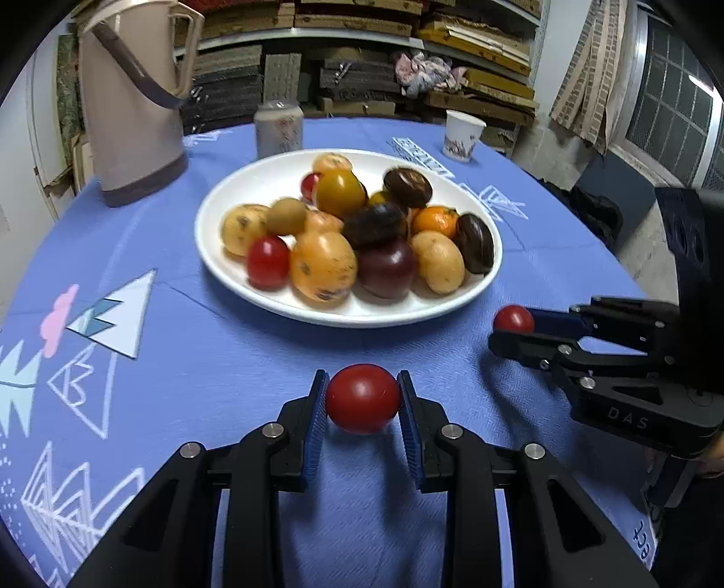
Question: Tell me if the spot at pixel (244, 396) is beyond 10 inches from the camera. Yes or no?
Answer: no

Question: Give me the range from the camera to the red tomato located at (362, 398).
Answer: 3.9 inches

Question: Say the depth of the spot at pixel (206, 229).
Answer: 7.1 inches

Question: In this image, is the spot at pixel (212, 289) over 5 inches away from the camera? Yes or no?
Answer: yes

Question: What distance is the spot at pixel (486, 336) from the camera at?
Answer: 7.4 inches

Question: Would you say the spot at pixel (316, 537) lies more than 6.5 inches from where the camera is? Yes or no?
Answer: no

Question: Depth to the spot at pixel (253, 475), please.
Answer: 2.3 inches

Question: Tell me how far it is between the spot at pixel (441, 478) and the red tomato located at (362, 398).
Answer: 1.7 inches

